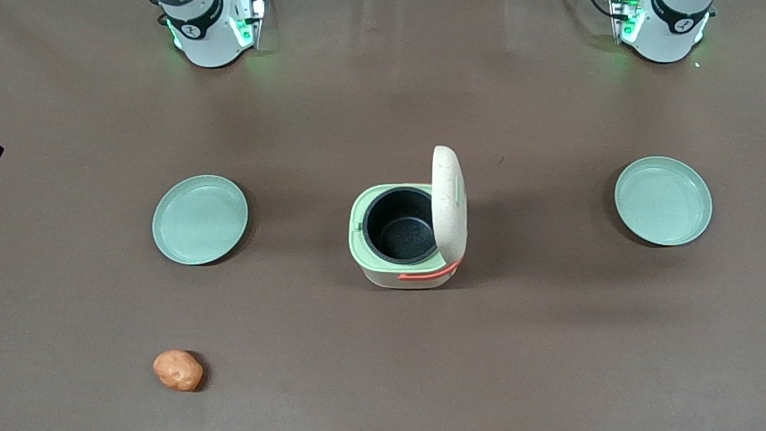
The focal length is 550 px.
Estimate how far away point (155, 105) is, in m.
1.26
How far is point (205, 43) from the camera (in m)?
1.24
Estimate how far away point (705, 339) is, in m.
1.05
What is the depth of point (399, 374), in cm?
104.1
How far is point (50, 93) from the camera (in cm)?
128.2
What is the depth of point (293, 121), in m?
1.24
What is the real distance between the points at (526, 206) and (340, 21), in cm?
64.7
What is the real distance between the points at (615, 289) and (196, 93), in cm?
102.5
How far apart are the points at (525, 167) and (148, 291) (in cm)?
81.7
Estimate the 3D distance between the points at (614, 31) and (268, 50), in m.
0.82
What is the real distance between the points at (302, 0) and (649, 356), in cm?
113.1
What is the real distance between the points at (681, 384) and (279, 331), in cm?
76.7
